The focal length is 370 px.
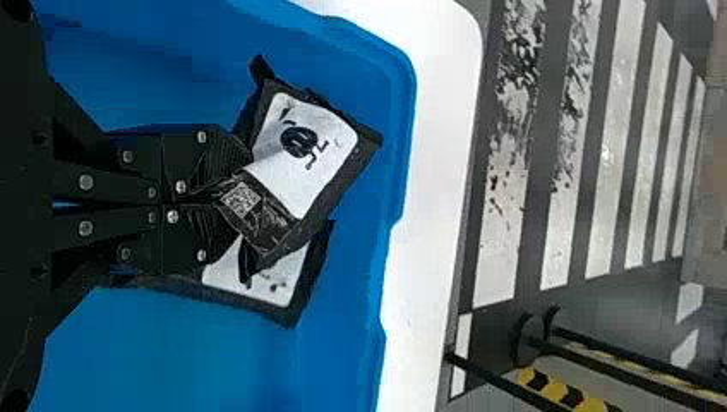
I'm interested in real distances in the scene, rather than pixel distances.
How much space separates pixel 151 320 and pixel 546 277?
8.216 ft

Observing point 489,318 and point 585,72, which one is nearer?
point 489,318

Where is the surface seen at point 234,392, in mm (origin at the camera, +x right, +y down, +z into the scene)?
(-100, 144, 283)

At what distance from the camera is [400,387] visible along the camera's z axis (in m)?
0.401

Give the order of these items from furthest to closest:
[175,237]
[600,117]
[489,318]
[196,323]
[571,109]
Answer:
[600,117]
[571,109]
[489,318]
[196,323]
[175,237]

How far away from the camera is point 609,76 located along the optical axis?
2.684 m

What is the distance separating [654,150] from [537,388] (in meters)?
2.850

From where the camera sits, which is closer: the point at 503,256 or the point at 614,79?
the point at 503,256

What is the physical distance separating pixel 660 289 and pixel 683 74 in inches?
96.66

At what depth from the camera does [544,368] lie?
225.8 cm

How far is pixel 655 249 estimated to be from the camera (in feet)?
13.285

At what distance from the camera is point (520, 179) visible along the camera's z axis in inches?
79.31

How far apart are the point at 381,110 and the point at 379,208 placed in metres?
0.071

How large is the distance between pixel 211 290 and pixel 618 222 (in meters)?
3.709

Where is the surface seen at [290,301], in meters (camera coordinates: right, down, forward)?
(-0.053, 0.070, 0.267)

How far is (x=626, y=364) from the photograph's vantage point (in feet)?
7.274

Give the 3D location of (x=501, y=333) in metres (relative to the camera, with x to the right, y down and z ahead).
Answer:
(0.768, 0.723, 2.065)

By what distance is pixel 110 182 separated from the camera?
12.1cm

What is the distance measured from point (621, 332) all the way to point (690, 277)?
2881 mm

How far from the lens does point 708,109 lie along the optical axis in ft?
16.162

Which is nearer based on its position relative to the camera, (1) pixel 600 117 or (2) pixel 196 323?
(2) pixel 196 323

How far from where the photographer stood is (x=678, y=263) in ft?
15.902

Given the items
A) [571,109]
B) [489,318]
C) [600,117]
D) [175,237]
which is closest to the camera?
[175,237]
